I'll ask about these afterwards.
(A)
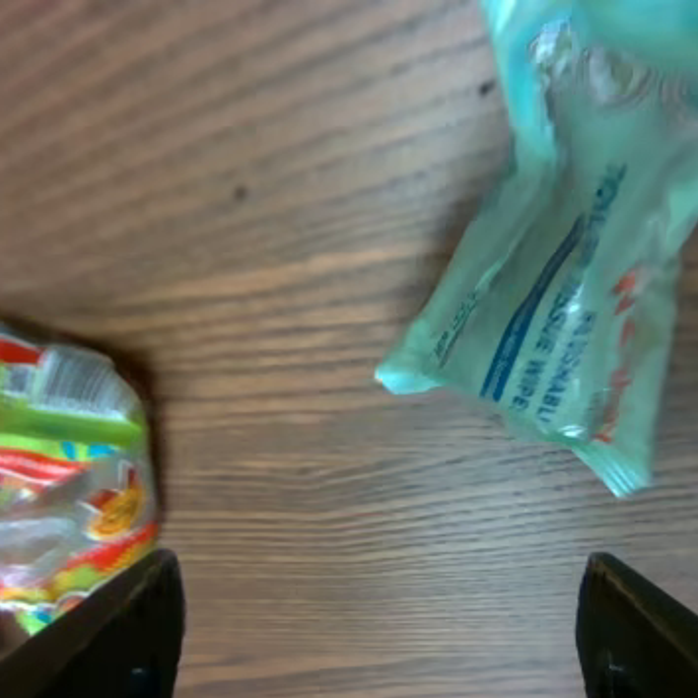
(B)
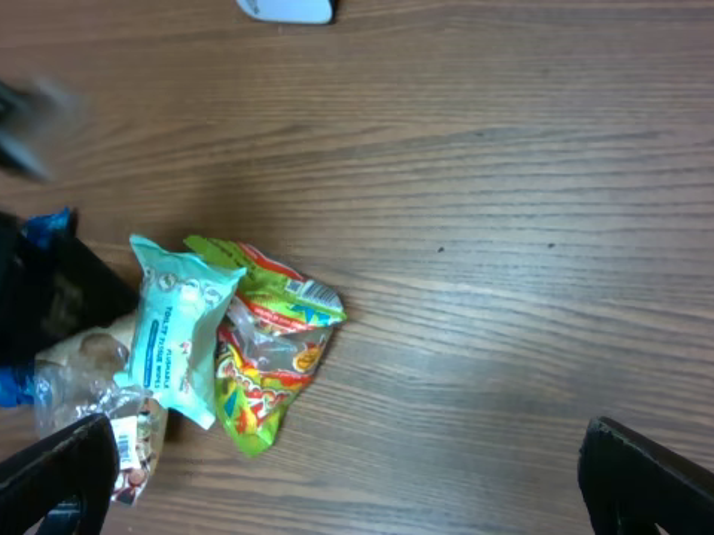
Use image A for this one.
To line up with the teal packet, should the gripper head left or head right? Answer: Right.
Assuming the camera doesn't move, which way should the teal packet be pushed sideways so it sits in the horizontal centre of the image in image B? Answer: Right.
